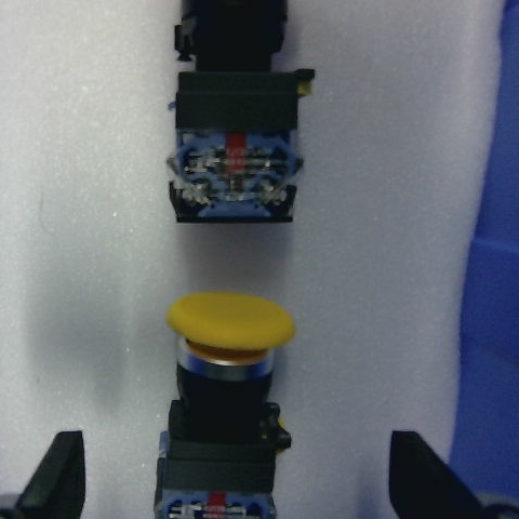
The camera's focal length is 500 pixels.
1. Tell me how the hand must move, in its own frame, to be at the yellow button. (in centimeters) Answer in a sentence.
My fingers reach the yellow button once I move 0.8 centimetres to the left, 4.2 centimetres up and 0.9 centimetres back.
